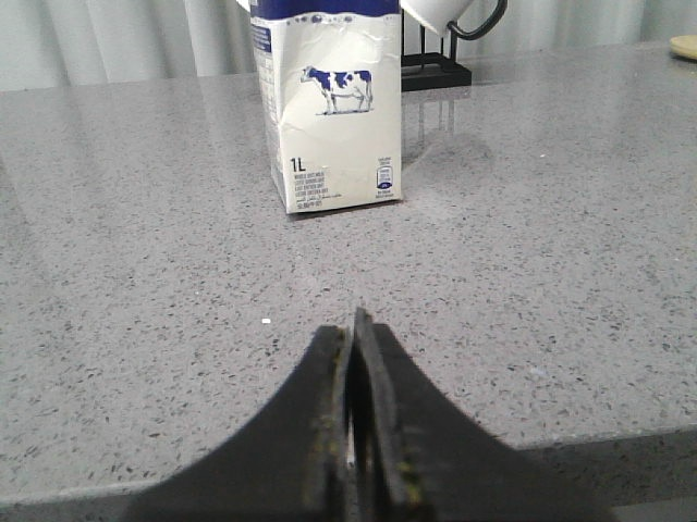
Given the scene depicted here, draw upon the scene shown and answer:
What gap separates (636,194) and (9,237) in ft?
1.25

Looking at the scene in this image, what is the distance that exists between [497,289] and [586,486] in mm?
91

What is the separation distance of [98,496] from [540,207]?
0.861 ft

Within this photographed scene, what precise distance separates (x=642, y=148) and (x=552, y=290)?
0.688 feet

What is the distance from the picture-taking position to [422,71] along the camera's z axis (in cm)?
65.8

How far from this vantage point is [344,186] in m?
0.32

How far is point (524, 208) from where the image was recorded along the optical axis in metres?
0.32

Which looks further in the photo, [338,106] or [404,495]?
[338,106]

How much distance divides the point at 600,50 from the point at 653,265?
1.801 ft

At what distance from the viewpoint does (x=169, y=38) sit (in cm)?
71.5

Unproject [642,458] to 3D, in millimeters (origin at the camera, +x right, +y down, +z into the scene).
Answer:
(95, 72, 174)

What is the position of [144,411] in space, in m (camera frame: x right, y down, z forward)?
(-0.074, 0.063, 0.195)

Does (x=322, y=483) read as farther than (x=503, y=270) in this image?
No

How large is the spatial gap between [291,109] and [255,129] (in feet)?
0.70

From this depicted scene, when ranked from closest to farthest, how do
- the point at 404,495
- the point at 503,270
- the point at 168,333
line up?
the point at 404,495
the point at 168,333
the point at 503,270

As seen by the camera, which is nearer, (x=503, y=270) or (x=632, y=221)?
(x=503, y=270)

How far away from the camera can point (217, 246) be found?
0.990 ft

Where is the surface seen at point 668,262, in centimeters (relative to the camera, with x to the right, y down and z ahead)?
(15.3, 1.2, 25.8)

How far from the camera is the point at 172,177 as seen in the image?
1.311 ft

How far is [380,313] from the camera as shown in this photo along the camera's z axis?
0.24 m

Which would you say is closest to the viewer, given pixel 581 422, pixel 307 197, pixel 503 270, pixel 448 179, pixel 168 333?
pixel 581 422

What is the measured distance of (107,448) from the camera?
0.18 m

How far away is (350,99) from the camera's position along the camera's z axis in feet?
0.97
